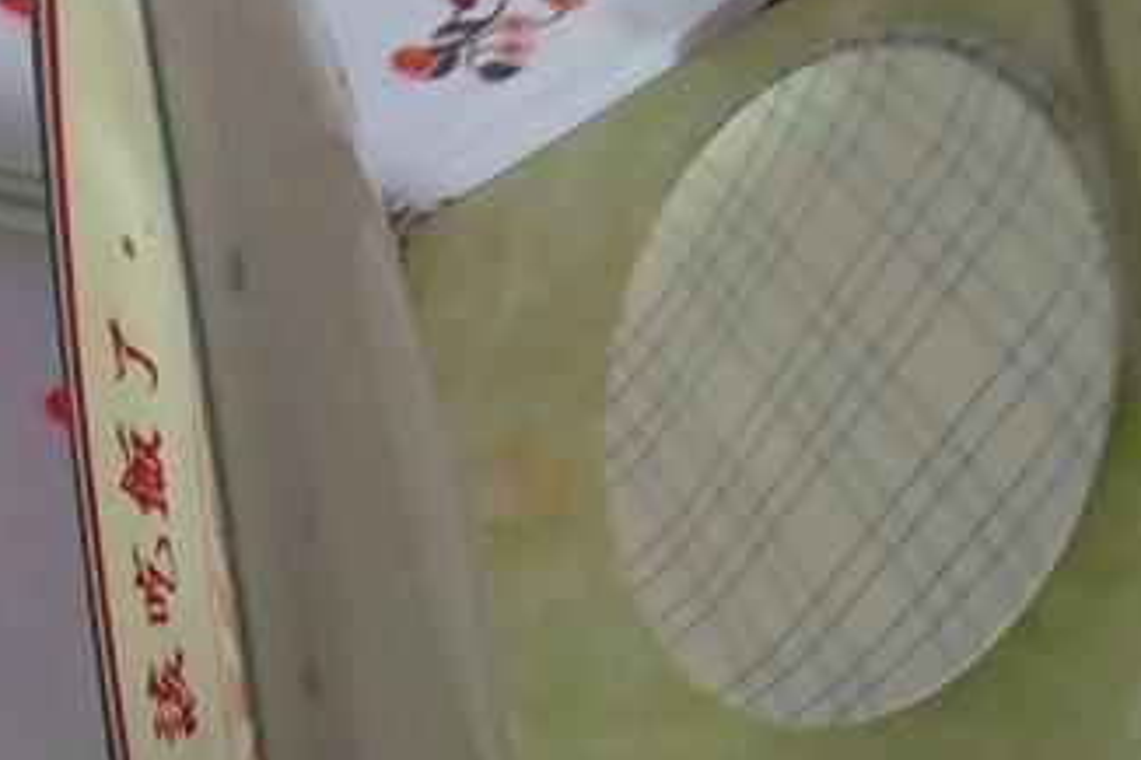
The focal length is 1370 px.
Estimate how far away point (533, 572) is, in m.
0.694
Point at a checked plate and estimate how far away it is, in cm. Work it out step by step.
Location: (859, 383)
Endpoints: (776, 720), (944, 48)
Size in the image = √((944 − 776)² + (720 − 48)²) = 693 px
Actual size ≈ 25.1 cm
Distance from the camera = focal length × actual size ÷ size in the image = 1370 × 25.1 ÷ 693 = 49.6 cm
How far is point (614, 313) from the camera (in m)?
0.671
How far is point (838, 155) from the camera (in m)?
0.531
